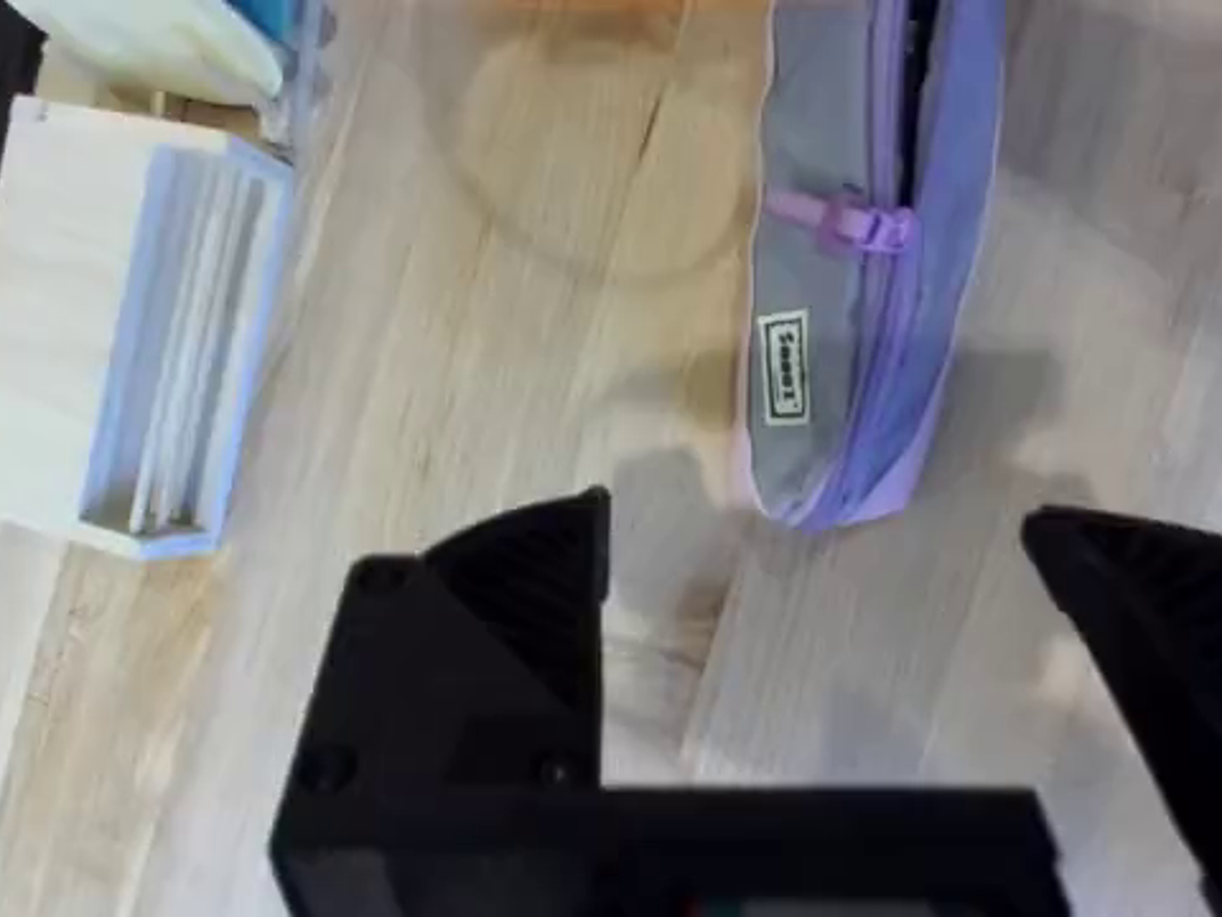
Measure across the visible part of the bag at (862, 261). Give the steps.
True size ≈ 7.5 cm
Endpoints: (753, 251), (971, 271)
Size in the image = √((971 - 753)² + (271 - 251)²) = 219 px
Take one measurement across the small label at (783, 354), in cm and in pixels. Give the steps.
True size ≈ 3.8 cm
Endpoints: (782, 314), (787, 424)
Size in the image = √((787 - 782)² + (424 - 314)²) = 110 px
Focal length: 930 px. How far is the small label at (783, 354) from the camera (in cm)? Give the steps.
Depth = focal length · true size / size in the image = 930 · 3.8 / 110 = 32.1 cm
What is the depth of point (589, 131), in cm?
40.4
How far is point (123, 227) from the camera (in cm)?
39.5
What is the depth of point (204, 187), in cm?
40.4
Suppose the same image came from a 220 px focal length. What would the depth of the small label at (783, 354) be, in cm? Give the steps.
Depth = focal length · true size / size in the image = 220 · 3.8 / 110 = 7.6 cm
